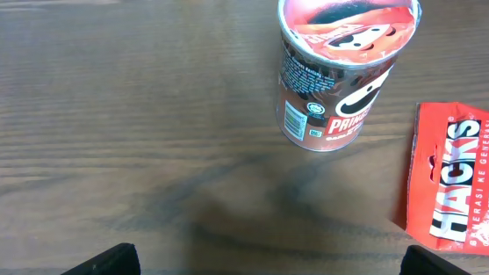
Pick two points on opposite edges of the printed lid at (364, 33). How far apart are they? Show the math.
Physical size ≈ 5.8 cm
Edges: (284, 33), (413, 33)
Apparent size = 413 - 284 = 129 px
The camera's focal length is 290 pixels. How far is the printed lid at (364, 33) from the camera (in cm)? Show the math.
Distance from the camera = focal length · physical size / apparent size = 290 · 5.8 / 129 = 13.0 cm
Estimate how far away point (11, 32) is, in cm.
26.8
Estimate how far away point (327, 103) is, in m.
0.157
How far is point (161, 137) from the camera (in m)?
0.222
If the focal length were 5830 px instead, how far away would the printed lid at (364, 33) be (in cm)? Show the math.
Distance from the camera = focal length · physical size / apparent size = 5830 · 5.8 / 129 = 262.1 cm
